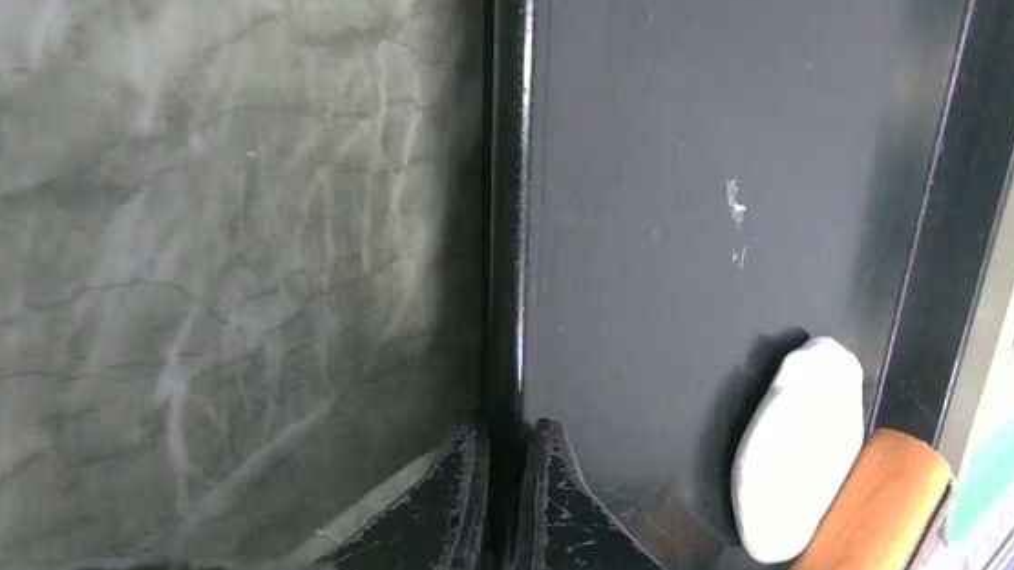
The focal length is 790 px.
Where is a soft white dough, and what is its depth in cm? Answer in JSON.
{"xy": [802, 437], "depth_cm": 25.3}
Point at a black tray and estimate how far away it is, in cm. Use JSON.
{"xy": [766, 52], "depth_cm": 18.9}
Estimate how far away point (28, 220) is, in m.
0.093
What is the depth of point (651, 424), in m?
0.201
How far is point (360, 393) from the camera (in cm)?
13.7
